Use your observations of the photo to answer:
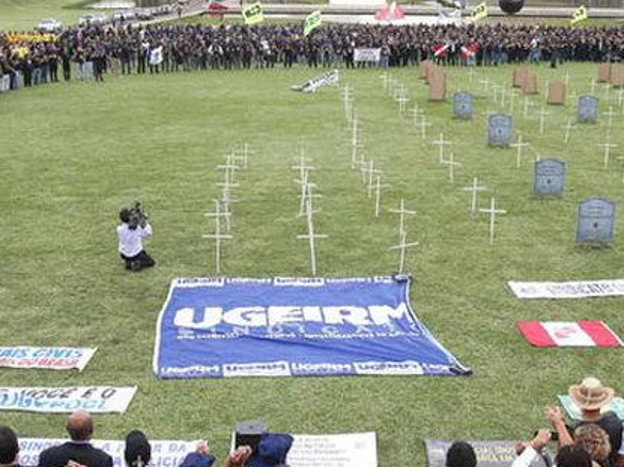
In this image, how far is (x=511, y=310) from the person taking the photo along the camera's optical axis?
12138 mm

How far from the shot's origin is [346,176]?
63.7ft

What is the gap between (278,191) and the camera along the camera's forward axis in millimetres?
18274

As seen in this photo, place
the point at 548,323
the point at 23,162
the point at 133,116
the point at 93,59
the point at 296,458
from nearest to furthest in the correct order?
the point at 296,458 → the point at 548,323 → the point at 23,162 → the point at 133,116 → the point at 93,59

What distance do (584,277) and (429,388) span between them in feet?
15.5

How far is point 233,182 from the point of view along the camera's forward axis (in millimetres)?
18911

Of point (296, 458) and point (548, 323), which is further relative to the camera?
point (548, 323)

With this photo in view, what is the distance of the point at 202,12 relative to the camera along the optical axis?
2714 inches

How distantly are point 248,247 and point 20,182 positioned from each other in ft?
23.1

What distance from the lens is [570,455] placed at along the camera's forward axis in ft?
17.0

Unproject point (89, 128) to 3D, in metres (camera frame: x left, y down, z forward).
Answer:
(6.51, -3.10, 25.06)

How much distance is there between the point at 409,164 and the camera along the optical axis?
20.5 meters

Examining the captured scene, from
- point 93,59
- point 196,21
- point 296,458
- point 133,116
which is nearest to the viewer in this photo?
point 296,458

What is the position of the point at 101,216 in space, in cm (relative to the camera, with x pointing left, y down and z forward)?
(405, -33, 1657)

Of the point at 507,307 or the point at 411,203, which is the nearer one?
the point at 507,307

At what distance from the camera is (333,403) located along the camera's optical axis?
31.3 ft

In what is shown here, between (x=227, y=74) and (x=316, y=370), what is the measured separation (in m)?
28.6

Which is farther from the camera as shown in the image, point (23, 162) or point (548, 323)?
point (23, 162)

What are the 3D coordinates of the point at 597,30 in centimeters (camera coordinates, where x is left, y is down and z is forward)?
(-1473, -1045, 4247)

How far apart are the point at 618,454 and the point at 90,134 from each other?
20.3 metres

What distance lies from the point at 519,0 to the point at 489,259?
53143 millimetres

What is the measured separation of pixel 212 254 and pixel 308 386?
5002 mm

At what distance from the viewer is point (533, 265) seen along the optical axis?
13.9 m
